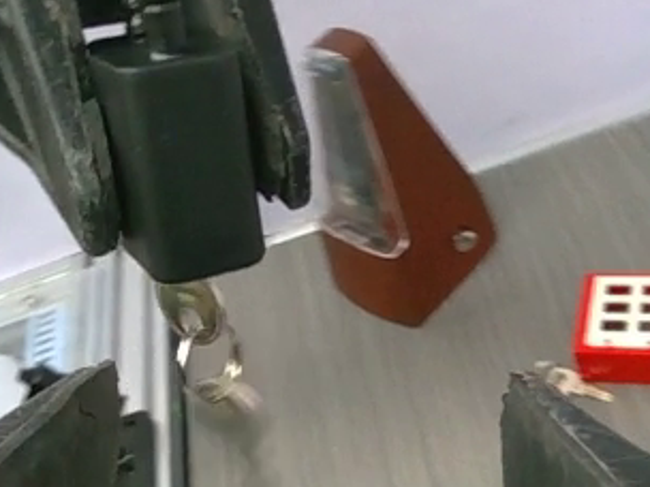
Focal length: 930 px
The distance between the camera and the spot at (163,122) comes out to 12.2 cm.
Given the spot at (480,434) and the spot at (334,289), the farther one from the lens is the spot at (334,289).
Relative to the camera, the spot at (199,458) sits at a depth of 64.1 cm.
